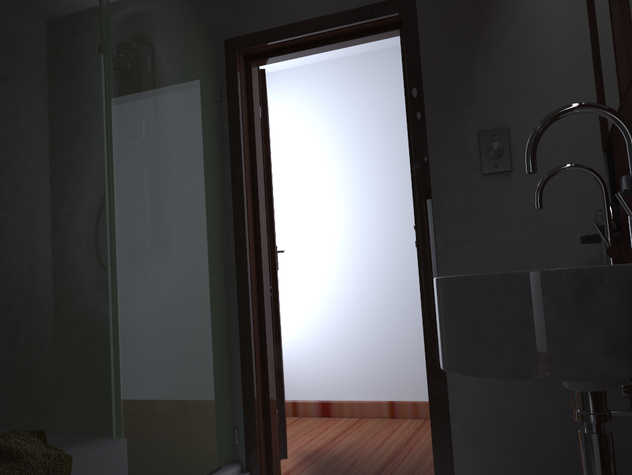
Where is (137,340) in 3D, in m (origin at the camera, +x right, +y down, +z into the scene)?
(-0.60, 0.34, 1.99)

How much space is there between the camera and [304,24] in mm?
2518

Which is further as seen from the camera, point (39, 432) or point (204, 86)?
point (204, 86)

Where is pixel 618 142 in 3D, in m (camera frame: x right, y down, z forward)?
(0.82, -0.26, 1.61)

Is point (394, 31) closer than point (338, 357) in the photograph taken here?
Yes

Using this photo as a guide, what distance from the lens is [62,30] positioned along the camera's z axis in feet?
6.65

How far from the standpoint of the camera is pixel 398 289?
391 centimetres

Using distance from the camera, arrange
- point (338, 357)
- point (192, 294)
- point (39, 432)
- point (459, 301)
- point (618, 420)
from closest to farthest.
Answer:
point (459, 301) < point (39, 432) < point (618, 420) < point (192, 294) < point (338, 357)

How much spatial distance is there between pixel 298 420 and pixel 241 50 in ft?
8.13

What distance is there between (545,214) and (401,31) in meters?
0.95

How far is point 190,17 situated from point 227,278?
1105mm

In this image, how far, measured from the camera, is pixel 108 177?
1.92 meters

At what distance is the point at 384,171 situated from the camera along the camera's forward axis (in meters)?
4.00

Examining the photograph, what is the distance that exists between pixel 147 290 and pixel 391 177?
2276mm

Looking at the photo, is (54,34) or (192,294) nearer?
(54,34)

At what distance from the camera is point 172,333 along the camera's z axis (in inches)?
85.7

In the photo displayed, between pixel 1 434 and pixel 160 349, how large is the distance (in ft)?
1.83

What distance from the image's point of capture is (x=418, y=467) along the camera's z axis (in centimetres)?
279

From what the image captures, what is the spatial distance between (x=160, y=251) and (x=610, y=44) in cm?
157

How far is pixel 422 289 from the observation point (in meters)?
2.34

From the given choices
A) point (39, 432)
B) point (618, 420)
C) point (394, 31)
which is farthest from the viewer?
point (394, 31)

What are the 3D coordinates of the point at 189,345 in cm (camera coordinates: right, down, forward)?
(-48, 41, 227)

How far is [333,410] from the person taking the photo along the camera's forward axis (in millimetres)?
4006
